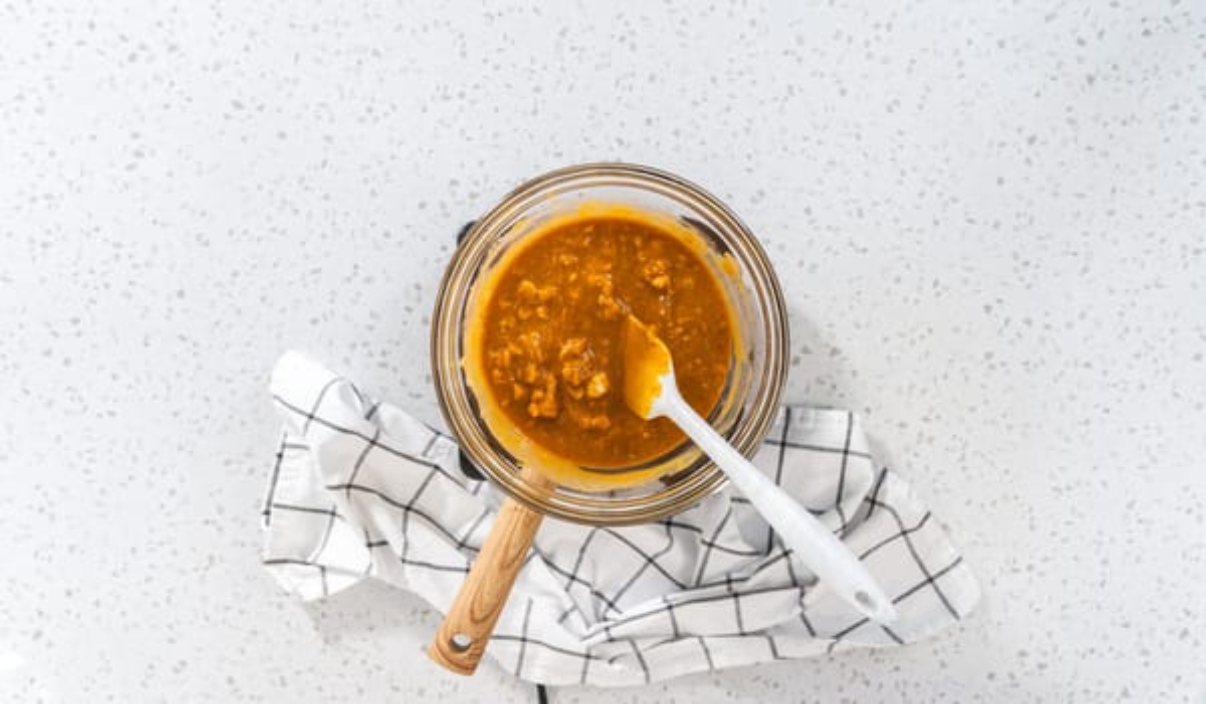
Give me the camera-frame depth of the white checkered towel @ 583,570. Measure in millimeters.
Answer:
Maybe 1155 mm.
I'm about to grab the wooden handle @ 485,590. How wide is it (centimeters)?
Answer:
It's about 2.9 cm across.
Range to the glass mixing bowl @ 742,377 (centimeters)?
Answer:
The depth is 107.3 cm.
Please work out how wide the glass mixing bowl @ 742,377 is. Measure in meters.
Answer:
It measures about 0.233 m.
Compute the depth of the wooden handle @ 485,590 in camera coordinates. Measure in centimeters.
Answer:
I'd estimate 103.5 cm.
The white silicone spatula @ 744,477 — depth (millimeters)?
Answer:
About 968 mm.
